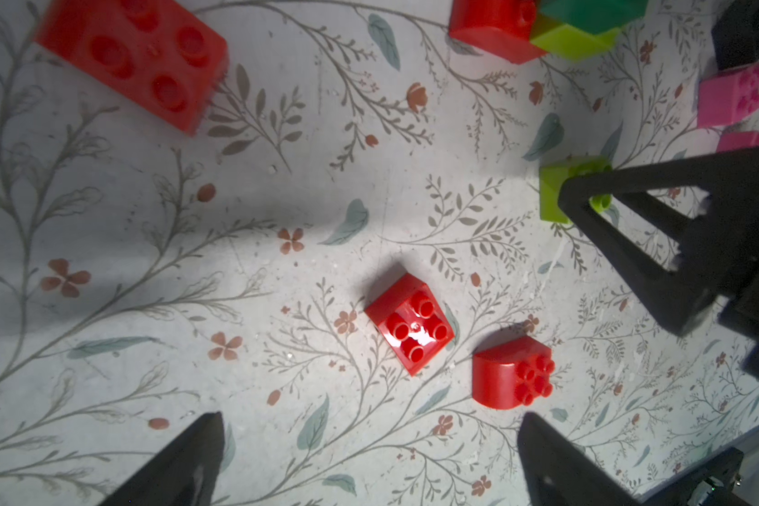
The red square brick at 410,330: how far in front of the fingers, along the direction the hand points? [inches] approximately 2.1 inches
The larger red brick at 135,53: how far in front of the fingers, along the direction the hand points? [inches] approximately 1.8 inches
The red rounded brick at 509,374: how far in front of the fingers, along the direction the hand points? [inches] approximately 3.0 inches
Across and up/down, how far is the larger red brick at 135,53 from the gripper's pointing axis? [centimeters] 7.0 centimeters to the left, 9.7 centimeters up
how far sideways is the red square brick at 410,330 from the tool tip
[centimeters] 2.1 centimeters to the right
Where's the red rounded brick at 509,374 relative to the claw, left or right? right
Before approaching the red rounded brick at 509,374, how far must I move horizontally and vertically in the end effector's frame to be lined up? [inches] 3.5 inches to the right, 2.3 inches down
